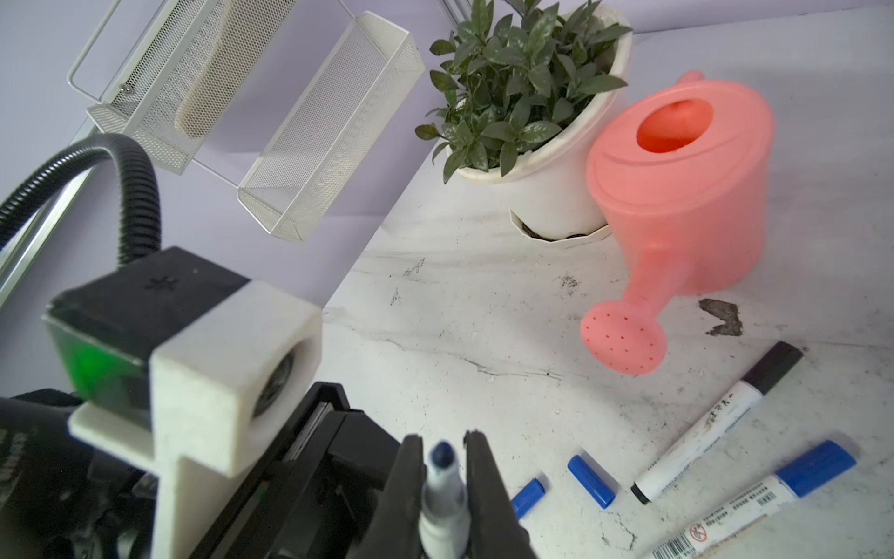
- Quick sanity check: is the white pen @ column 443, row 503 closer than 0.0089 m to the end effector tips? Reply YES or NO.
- NO
